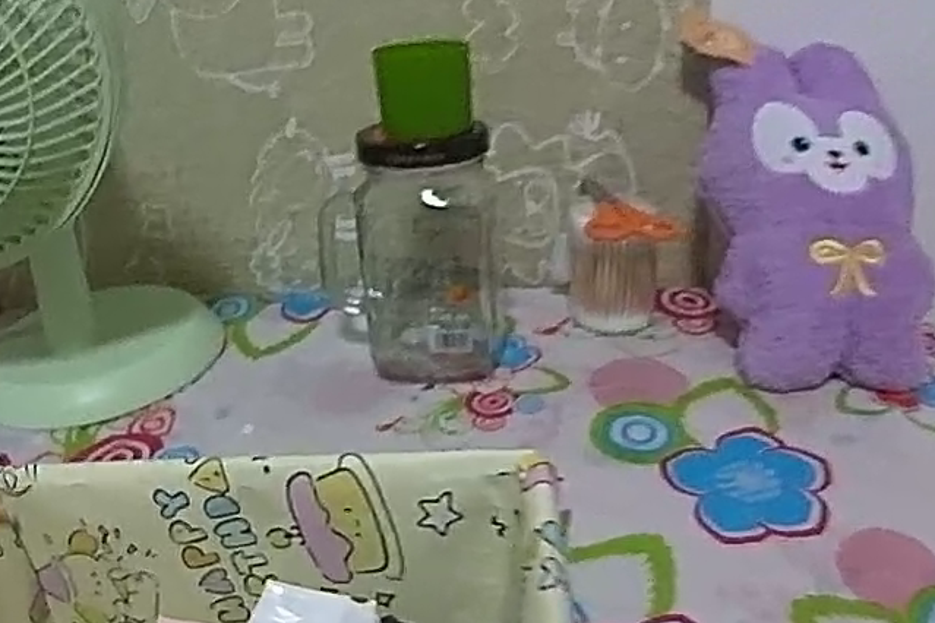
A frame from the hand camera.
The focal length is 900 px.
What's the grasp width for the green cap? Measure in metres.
0.047
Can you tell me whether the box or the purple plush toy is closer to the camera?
box
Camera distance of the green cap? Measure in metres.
0.429
